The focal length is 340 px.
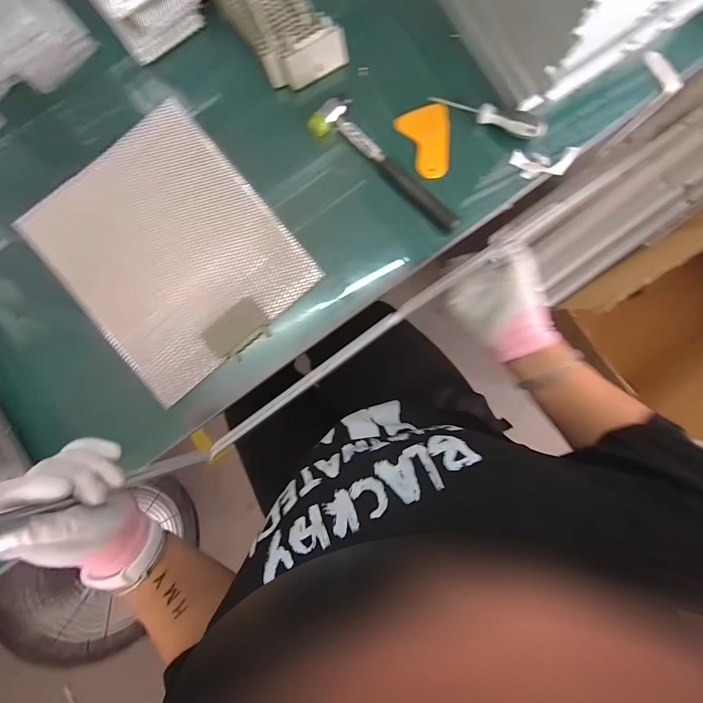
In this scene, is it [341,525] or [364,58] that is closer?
[341,525]

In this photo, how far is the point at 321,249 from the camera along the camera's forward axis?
1184 millimetres

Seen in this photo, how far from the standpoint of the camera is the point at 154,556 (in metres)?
0.335

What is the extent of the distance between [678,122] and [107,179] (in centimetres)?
99.5

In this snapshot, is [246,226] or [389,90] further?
[389,90]

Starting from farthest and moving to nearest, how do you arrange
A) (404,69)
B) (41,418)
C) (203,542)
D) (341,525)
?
(203,542), (404,69), (41,418), (341,525)

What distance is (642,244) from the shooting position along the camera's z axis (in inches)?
25.52

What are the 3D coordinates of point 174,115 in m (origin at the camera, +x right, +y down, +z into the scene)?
(-0.246, -0.328, 0.479)

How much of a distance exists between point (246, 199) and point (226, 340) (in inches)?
7.64

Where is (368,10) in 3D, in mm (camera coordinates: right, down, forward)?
(31, -608, 613)

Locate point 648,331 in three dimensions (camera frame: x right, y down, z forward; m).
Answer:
(0.638, -0.043, 0.740)

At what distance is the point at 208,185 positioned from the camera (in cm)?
47.5

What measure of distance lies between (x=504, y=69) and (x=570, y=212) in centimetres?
33.2

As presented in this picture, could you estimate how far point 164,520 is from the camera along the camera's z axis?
99.6cm

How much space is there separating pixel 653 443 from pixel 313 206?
1082mm

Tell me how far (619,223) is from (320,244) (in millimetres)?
822

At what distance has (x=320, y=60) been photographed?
47.3 centimetres

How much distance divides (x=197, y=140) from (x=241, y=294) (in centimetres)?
21.7

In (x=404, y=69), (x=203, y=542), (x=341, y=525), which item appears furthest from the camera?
(x=203, y=542)

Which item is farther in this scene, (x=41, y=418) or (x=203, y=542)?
(x=203, y=542)

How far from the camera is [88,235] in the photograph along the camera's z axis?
18.26 inches

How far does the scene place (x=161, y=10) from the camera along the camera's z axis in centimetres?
46.1

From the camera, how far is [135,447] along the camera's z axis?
758 mm
